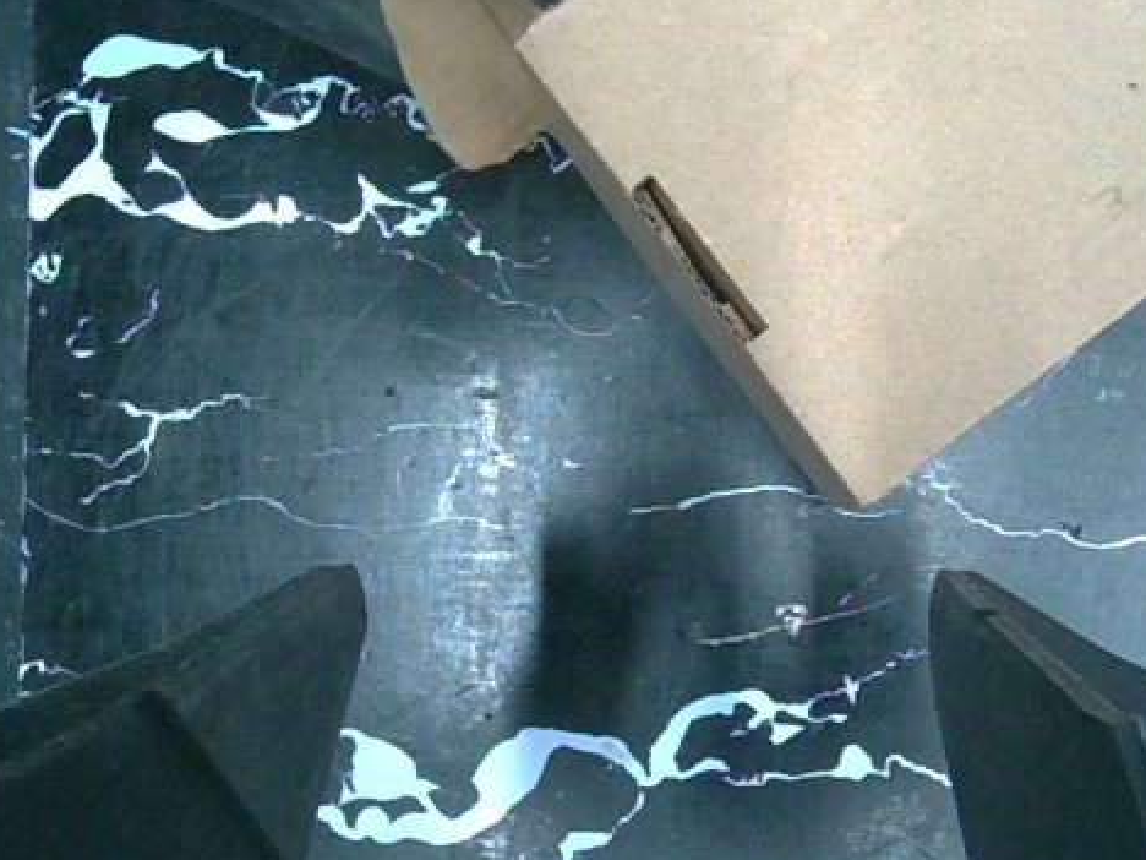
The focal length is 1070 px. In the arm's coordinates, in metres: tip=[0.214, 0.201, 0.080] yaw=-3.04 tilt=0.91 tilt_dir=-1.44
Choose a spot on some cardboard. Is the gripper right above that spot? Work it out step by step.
Cardboard: pixel (924, 99)
Where the gripper would land: (663, 563)
Error right in the image ≈ 0.044 m
Error up in the image ≈ 0.074 m
Image right, in the arm's axes = (cos(yaw), sin(yaw)) = (cos(-3.04), sin(-3.04)) = (-0.995, -0.101)
Image up, in the arm's axes = (-sin(yaw), cos(yaw)) = (0.101, -0.995)
Move = error right · image right + error up · image up = 0.044 · (-0.995, -0.101) + 0.074 · (0.101, -0.995) = (-0.036, -0.078) m
Goal = tip + move = (0.214, 0.201) + (-0.036, -0.078) = (0.178, 0.123) m
Length of the move = √((-0.036)² + (-0.078)²) = 0.086 m
Lined up (within 0.02 m)? 0.086 ≥ 0.02, so no
